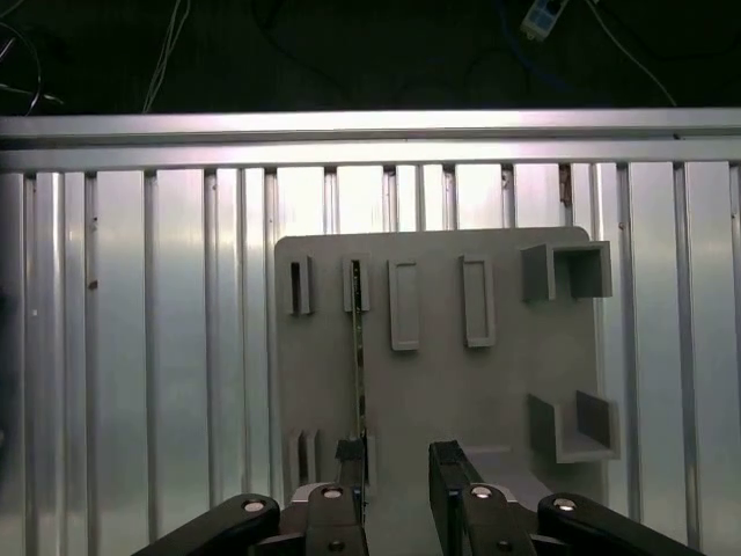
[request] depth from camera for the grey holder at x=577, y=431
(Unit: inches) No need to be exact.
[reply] 11in
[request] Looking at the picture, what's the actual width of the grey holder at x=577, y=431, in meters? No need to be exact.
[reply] 0.05m
